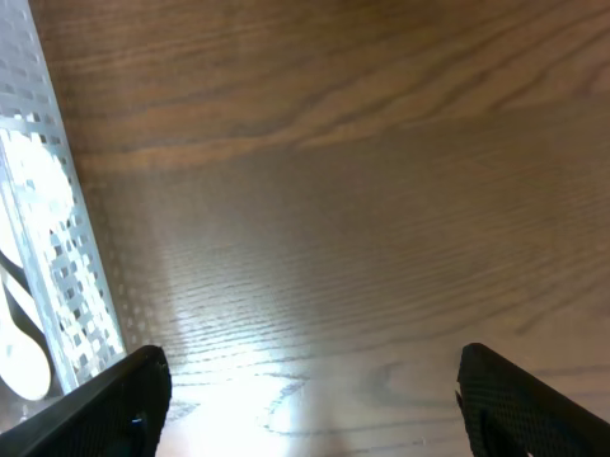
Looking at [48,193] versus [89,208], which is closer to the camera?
[48,193]

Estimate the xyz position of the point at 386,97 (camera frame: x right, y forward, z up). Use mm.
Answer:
(59, 296, 95)

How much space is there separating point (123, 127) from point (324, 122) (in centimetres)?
14.2

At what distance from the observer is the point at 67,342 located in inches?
9.06

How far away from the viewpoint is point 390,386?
0.335m

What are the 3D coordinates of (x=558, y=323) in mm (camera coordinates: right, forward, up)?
(207, 334, -77)

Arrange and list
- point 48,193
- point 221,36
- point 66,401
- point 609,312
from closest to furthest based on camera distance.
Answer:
point 66,401, point 48,193, point 221,36, point 609,312

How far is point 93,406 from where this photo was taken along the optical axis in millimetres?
65

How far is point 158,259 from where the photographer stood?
30.8 centimetres

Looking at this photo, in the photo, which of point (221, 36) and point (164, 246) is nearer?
point (221, 36)

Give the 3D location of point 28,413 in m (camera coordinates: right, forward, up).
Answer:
(-0.211, 0.313, -0.141)

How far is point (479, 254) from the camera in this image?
1.050ft

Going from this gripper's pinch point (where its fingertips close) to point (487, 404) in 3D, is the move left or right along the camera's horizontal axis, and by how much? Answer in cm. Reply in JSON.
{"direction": "right", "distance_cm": 3.6}

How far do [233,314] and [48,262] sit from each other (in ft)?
0.437

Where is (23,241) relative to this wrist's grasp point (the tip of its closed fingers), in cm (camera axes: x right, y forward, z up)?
(-14.3, 11.3, 2.8)

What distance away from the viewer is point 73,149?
291 millimetres

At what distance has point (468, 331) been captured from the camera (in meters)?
0.331

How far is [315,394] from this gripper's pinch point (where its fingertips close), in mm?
259

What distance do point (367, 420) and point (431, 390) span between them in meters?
0.058

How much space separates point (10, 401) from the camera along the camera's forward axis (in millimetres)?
310

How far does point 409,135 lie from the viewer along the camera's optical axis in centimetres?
30.2

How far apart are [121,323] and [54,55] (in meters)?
0.197

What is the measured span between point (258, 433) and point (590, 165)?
33.6 centimetres

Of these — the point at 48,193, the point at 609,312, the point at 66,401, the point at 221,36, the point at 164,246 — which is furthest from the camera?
the point at 609,312

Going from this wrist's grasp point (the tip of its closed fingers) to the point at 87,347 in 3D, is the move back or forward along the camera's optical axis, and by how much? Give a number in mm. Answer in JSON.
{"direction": "forward", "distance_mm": 160}

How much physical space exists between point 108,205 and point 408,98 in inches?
9.08
